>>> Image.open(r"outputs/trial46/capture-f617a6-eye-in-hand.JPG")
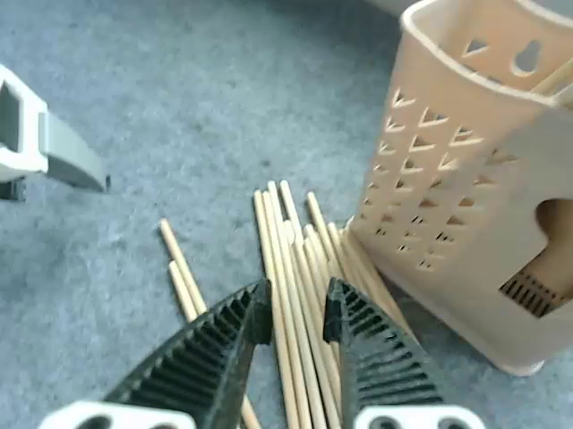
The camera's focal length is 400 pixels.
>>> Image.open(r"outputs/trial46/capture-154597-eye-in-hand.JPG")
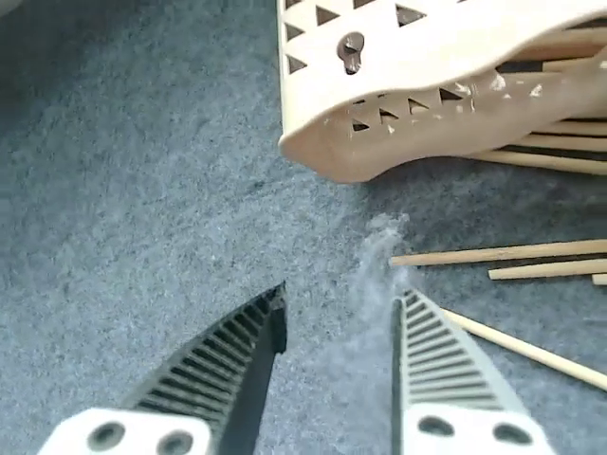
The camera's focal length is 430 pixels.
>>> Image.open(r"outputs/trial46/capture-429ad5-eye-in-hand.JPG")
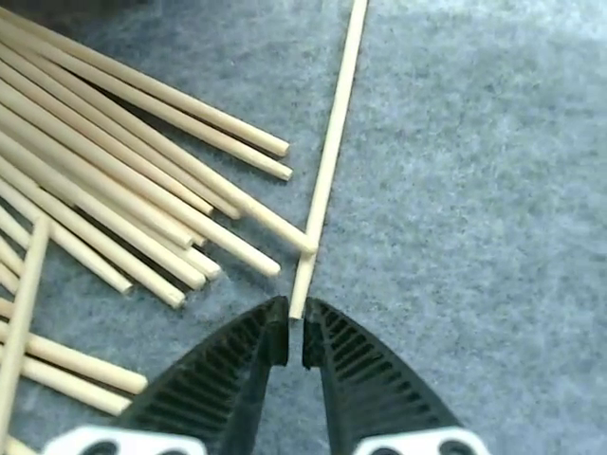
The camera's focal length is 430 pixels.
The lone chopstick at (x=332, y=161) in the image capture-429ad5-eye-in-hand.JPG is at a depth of 6 inches.
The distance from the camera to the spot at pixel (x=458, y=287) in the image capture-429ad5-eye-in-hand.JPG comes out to 6 inches.
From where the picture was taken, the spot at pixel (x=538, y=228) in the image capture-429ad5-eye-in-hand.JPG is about 6 inches away.
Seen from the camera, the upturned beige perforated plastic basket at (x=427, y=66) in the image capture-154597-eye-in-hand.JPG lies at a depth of 5 inches.
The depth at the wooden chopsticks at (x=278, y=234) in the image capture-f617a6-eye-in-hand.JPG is 11 inches.
